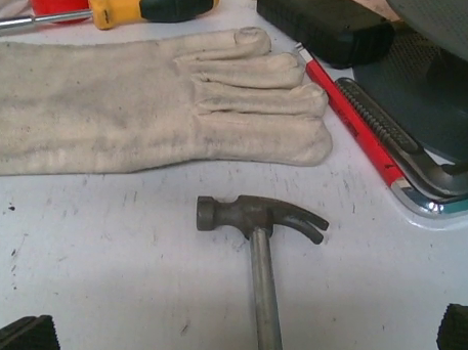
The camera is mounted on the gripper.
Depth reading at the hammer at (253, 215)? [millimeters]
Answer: 195 millimetres
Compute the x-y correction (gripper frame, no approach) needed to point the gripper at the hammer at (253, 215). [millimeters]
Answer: Right: 5 millimetres, down: 25 millimetres
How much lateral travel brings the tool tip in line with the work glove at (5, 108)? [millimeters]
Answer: Left: 134 millimetres
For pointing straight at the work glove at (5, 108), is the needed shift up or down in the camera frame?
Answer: Up
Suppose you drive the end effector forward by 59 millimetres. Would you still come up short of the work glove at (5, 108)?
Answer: Yes
